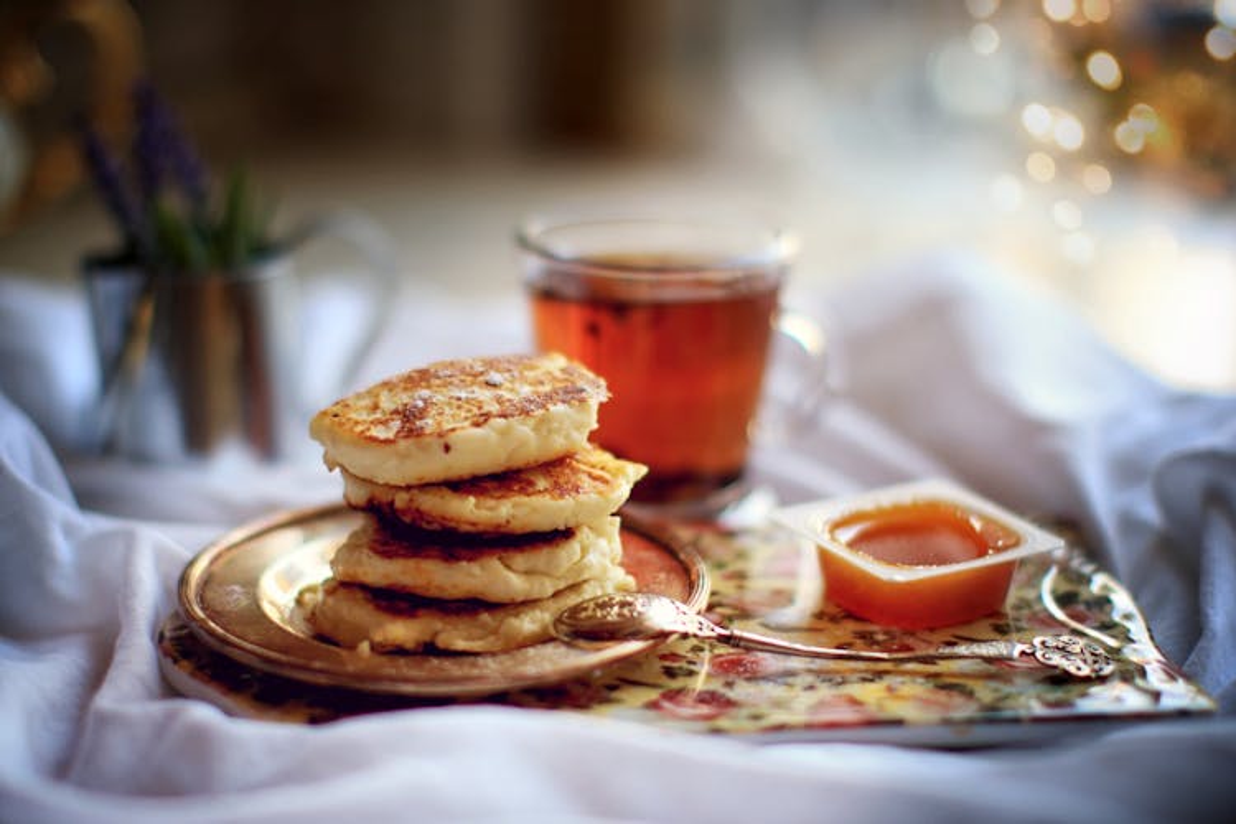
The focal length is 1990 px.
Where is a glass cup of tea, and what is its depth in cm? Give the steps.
Location: (663, 337)
Edges: (607, 218), (735, 495)
Span in pixels = sqrt((735 - 607)**2 + (495 - 218)**2) = 305 px
Physical span ~ 9.5 cm
Depth = focal length * physical span / span in pixels = 1990 * 9.5 / 305 = 62.0 cm
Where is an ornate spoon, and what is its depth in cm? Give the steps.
Location: (683, 622)
Edges: (559, 617), (1113, 661)
Span in pixels = sqrt((1113 - 559)**2 + (661 - 617)**2) = 556 px
Physical span ~ 13.9 cm
Depth = focal length * physical span / span in pixels = 1990 * 13.9 / 556 = 49.8 cm
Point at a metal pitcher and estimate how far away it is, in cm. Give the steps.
Location: (220, 350)
Edges: (101, 402), (394, 271)
Span in pixels = sqrt((394 - 101)**2 + (402 - 271)**2) = 321 px
Physical span ~ 10.5 cm
Depth = focal length * physical span / span in pixels = 1990 * 10.5 / 321 = 65.1 cm
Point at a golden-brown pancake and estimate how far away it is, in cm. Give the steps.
Location: (440, 618)
Edges: (309, 618), (628, 585)
Span in pixels = sqrt((628 - 309)**2 + (618 - 585)**2) = 321 px
Physical span ~ 7.9 cm
Depth = focal length * physical span / span in pixels = 1990 * 7.9 / 321 = 49.0 cm
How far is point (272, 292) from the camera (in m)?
0.660
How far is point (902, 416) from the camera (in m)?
0.714
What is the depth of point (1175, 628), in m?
0.540
